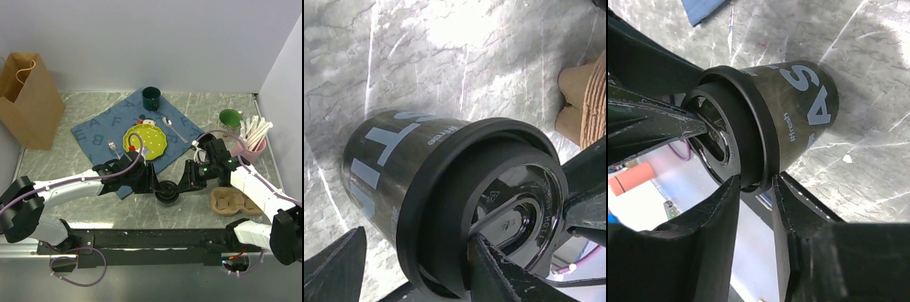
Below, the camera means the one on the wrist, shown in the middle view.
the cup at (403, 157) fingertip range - 3.6 centimetres
